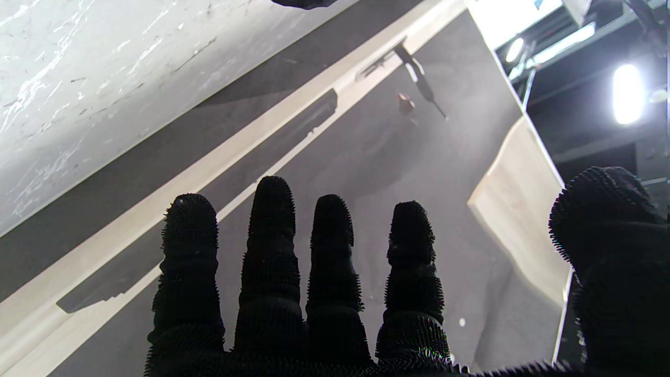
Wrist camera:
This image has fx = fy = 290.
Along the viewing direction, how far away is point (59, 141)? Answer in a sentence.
Relative to the camera, point (59, 141) sits at a depth of 29.5 centimeters.
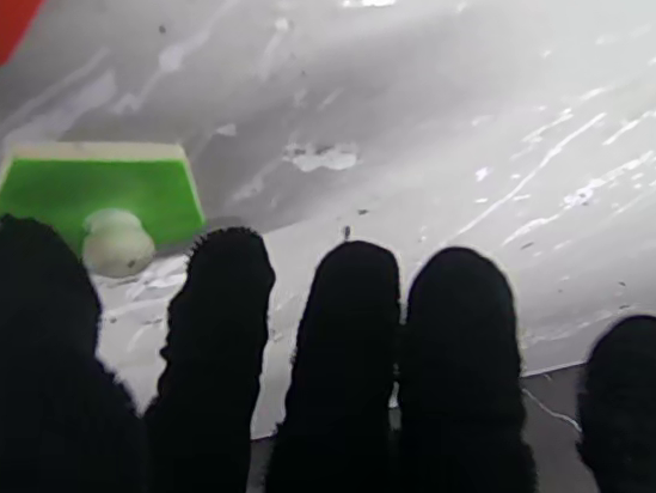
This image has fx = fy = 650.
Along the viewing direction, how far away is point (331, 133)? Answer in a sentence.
Relative to the camera, point (331, 133) sits at a depth of 12.0 centimeters.
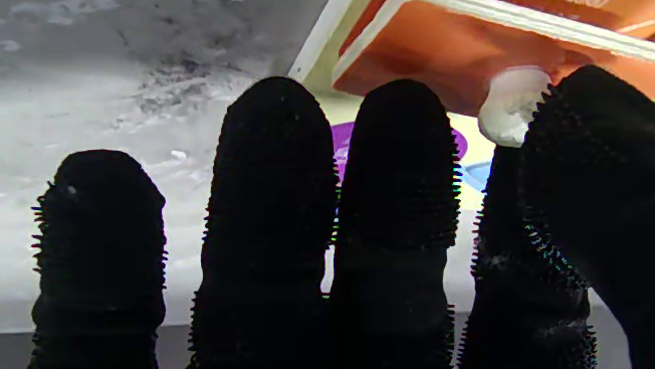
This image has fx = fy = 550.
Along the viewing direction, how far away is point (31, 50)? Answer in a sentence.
Relative to the camera, point (31, 50) sits at a depth of 9.5 centimeters.
